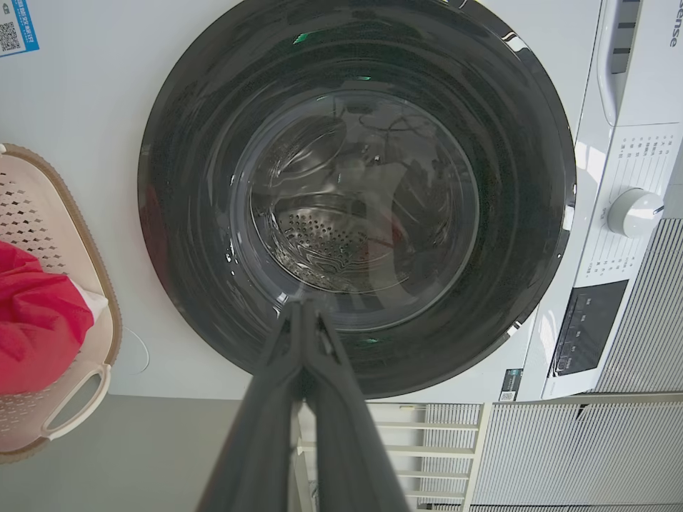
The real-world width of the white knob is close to 48 mm.
